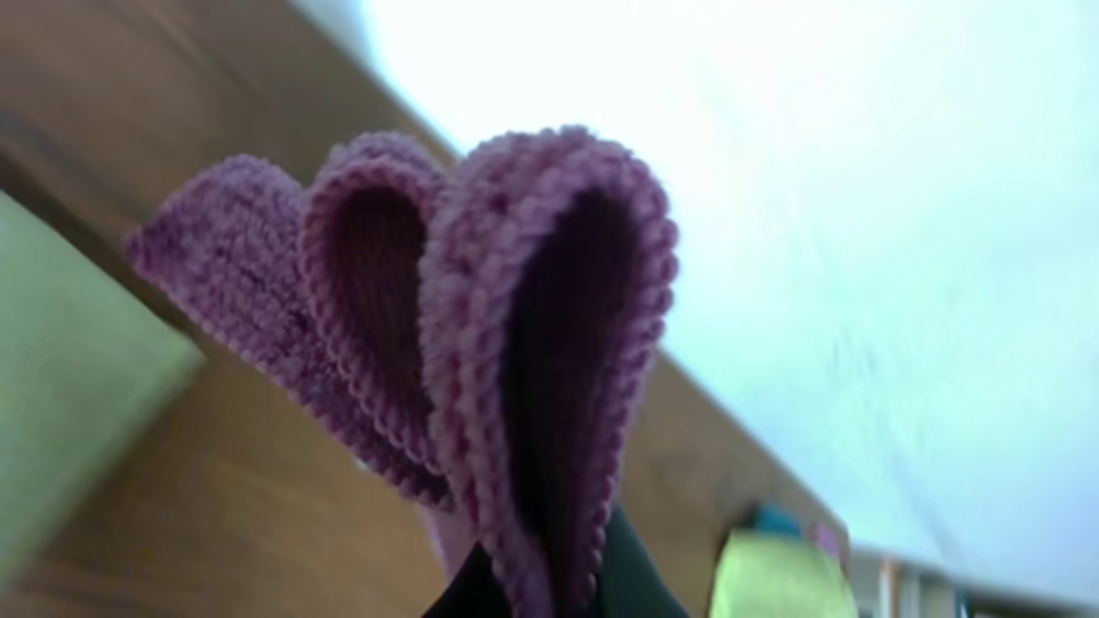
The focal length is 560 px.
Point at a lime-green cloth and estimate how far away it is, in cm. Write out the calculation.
Pixel: (780, 581)
Edges: (716, 575), (842, 575)
Size in the image = 842 − 716 = 126 px
Real size ≈ 13.6 cm
Depth = focal length × real size ÷ size in the image = 560 × 13.6 ÷ 126 = 60.4 cm
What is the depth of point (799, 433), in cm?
69.0
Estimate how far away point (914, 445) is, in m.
0.670
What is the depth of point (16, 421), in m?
0.164
